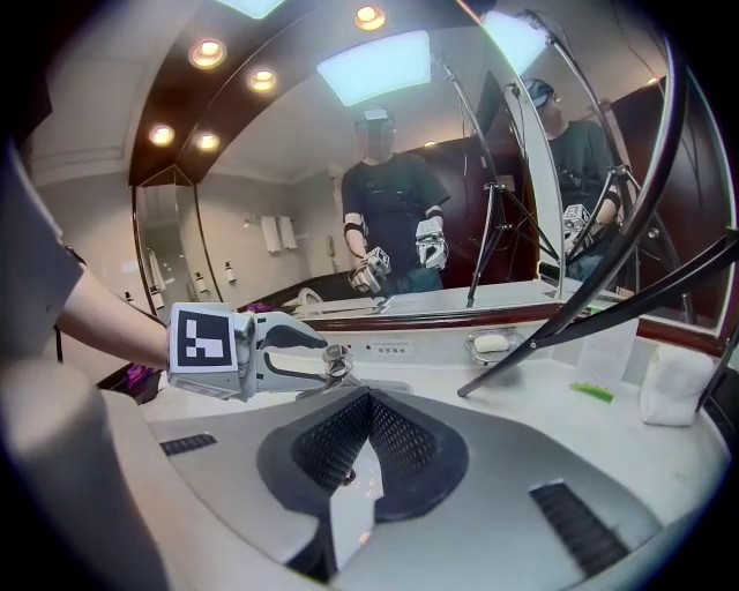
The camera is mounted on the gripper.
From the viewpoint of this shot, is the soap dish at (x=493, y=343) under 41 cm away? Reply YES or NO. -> YES
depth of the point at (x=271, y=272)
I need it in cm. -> 160 cm
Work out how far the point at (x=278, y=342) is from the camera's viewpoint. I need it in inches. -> 10 in
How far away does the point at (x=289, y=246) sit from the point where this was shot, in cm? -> 174 cm
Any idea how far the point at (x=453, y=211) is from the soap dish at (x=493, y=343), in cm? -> 145 cm
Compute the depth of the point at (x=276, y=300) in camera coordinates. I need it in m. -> 1.61 m
